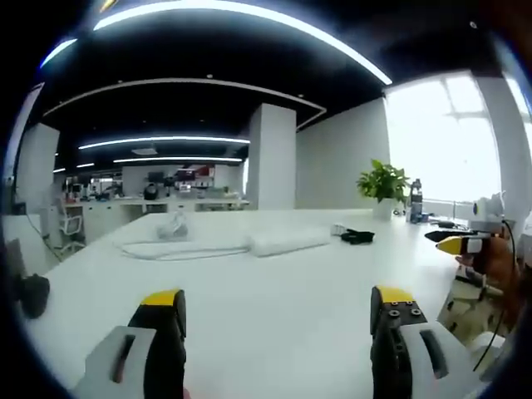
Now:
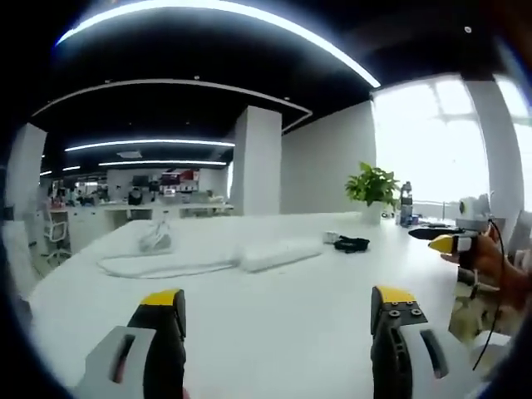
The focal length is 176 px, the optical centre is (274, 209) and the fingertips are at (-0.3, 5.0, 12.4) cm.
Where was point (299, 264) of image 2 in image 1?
[307, 252]
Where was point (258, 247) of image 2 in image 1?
[268, 236]
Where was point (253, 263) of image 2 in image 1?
[263, 249]
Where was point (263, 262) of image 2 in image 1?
[273, 248]
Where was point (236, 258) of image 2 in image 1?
[247, 245]
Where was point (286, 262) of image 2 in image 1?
[294, 249]
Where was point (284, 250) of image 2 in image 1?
[293, 239]
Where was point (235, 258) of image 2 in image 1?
[247, 245]
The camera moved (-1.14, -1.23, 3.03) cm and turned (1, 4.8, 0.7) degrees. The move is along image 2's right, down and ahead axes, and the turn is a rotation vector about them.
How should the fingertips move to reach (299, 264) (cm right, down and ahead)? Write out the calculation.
Same point in image 1: (307, 252)
Lens distortion: too large to triangulate
Depth by eye: about 31.8 cm
Right of the camera: about 4.8 cm
Down from the camera: about 10.4 cm
Offset = (right, down, depth) - fingertips = (4.8, 10.4, 31.8) - (-0.3, 5.0, 12.4) = (5.1, 5.4, 19.4) cm
Between the fingers? no
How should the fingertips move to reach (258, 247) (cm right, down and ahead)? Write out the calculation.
Same point in image 1: (268, 236)
Lens distortion: small
Corrected for the turn = (268, 236) rotated by (-1, -4.8, -0.7) degrees = (253, 239)
Parallax in y = 239 - 247 = -8 px, too small to triangulate
Depth by eye: about 33.9 cm
Right of the camera = (x - centre x) * depth / focal length = (258 - 274) * 33.9 / 176 = -3.1 cm
Down from the camera = (y - centre y) * depth / focal length = (247 - 209) * 33.9 / 176 = 7.3 cm
Offset = (right, down, depth) - fingertips = (-3.1, 7.3, 33.9) - (-0.3, 5.0, 12.4) = (-2.8, 2.3, 21.5) cm
Between the fingers? no
